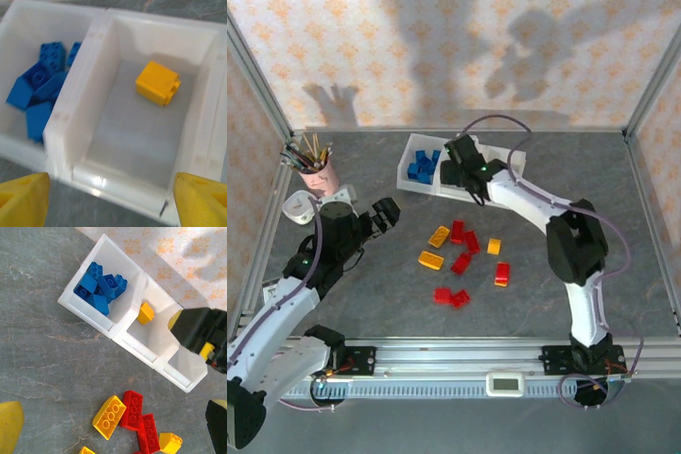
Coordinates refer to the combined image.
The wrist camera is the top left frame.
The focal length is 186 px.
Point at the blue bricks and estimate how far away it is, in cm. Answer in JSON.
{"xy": [41, 86], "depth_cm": 20.9}
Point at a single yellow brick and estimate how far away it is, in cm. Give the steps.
Pixel: (158, 83)
Edges: (140, 73), (175, 93)
Size in the image = √((175 - 140)² + (93 - 73)²) = 40 px
Real size ≈ 4.5 cm
Distance from the camera = focal length · real size / size in the image = 186 · 4.5 / 40 = 20.9 cm
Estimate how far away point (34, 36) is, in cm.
24.9
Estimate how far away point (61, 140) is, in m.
0.159
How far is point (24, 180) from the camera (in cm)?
8.1
